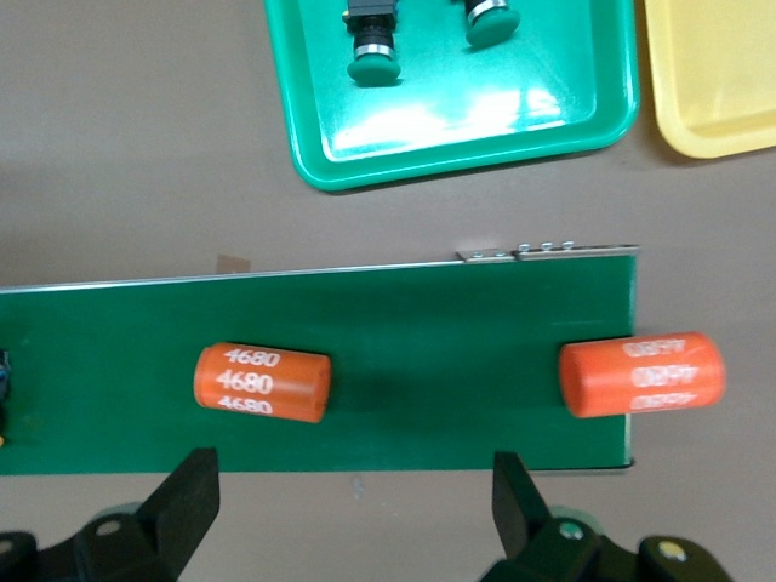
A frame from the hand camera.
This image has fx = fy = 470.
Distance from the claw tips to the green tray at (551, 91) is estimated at 31.0 cm.
